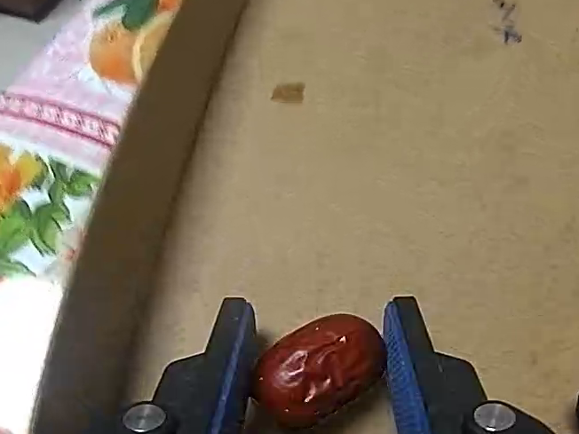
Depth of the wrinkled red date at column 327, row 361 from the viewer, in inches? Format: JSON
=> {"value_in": 4.3}
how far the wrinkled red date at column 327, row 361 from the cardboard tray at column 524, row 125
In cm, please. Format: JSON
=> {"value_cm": 11.7}
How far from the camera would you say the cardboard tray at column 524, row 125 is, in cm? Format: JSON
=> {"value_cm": 18.4}
